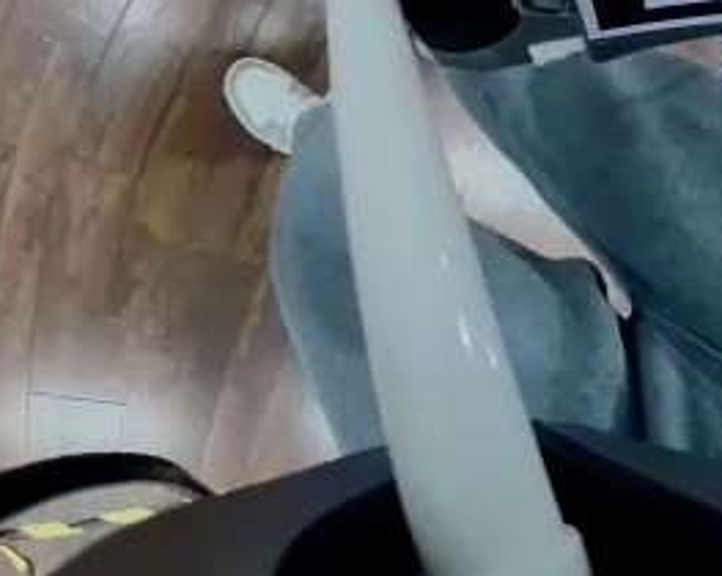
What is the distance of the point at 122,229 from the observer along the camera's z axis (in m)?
0.61

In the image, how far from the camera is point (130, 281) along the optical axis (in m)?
0.65

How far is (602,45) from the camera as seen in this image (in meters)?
0.10

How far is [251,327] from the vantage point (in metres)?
0.78

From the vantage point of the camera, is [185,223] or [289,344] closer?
[185,223]

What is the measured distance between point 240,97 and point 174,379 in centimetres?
48.9

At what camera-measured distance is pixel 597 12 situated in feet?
0.29

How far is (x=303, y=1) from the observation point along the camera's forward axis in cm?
54.7

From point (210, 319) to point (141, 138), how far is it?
1.021 feet

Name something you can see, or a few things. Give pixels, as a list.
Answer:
- broom handle (402,223)

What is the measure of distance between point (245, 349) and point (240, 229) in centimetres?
23.2

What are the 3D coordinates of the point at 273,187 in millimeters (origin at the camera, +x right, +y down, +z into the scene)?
(-144, -157, 678)

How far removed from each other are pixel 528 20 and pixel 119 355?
75.9 cm

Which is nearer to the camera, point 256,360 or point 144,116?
point 144,116

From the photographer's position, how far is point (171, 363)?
2.429 ft

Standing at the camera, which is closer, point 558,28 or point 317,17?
point 558,28

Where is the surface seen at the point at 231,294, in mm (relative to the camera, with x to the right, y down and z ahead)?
(-218, 13, 734)

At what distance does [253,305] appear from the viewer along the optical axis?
764mm
